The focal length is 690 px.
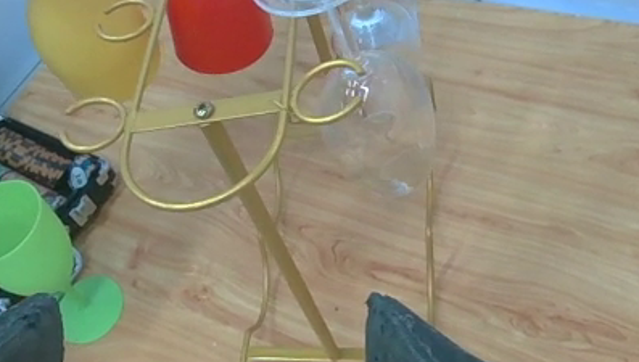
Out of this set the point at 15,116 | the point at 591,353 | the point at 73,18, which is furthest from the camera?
the point at 15,116

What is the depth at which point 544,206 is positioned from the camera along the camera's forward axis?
0.629 m

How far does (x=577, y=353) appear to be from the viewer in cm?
54.8

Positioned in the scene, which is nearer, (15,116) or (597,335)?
(597,335)

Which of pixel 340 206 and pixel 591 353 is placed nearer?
pixel 591 353

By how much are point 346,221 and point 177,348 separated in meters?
0.198

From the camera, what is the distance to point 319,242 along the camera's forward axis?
2.154 ft

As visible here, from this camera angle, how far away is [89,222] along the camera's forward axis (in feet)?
2.388

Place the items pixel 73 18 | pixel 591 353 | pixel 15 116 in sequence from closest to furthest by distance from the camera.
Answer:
pixel 73 18 < pixel 591 353 < pixel 15 116

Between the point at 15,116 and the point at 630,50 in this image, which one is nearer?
the point at 630,50

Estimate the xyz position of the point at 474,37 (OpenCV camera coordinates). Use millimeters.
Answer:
(160, -149, 765)

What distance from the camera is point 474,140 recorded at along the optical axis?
0.687 metres

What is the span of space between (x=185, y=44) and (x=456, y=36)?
1.070 feet

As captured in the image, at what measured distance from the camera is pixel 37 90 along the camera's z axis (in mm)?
886

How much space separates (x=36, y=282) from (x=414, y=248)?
33.1 centimetres

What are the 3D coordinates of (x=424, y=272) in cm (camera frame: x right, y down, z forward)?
(8.9, 8.1, 61.4)

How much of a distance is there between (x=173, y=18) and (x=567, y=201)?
0.371 m

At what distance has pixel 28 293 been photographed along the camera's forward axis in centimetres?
56.4

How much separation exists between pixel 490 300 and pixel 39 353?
0.504 m

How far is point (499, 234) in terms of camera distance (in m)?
0.623

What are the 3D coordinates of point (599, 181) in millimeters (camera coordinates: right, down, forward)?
(240, 2, 633)

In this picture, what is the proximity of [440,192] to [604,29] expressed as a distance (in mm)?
244

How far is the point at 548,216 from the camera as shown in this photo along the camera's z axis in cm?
62.3
